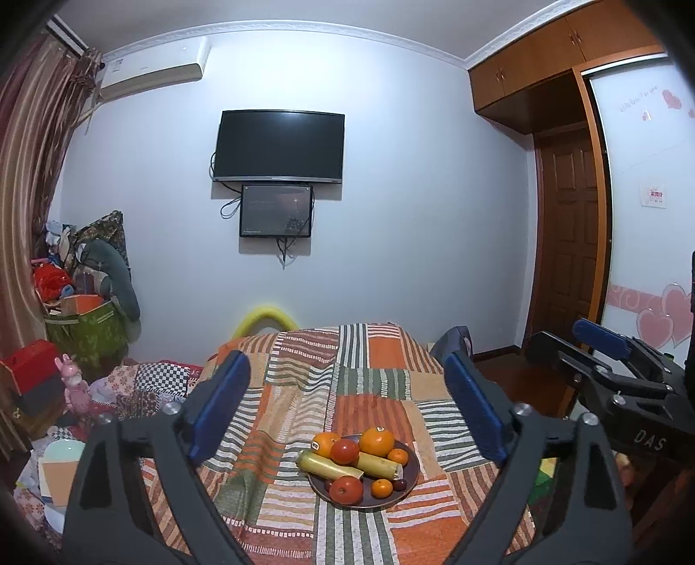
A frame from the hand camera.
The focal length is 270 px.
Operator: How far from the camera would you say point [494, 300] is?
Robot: Point [494, 300] is at a depth of 1.92 m.
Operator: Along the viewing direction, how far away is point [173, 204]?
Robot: By my estimate, point [173, 204] is 1.26 m from the camera.
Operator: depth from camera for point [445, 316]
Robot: From where the picture was taken, point [445, 316] is about 1.81 m away.
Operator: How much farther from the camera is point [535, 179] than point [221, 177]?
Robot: The distance from the camera to point [535, 179] exceeds that to point [221, 177] by 0.53 m.
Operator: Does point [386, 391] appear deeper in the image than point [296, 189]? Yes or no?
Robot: No.
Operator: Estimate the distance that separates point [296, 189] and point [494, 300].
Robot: Going straight from point [296, 189] to point [494, 300] covers 1.68 m.
